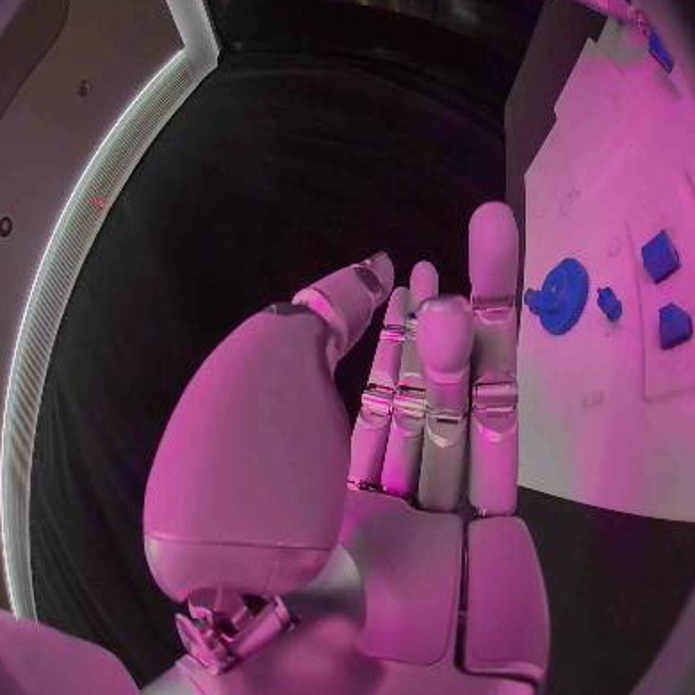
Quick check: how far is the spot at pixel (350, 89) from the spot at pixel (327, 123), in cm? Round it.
19 centimeters
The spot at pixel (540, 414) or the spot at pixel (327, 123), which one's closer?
the spot at pixel (540, 414)
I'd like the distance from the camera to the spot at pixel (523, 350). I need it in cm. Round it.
26 centimeters
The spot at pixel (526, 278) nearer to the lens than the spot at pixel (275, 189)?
yes
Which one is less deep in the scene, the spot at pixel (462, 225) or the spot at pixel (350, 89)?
the spot at pixel (462, 225)
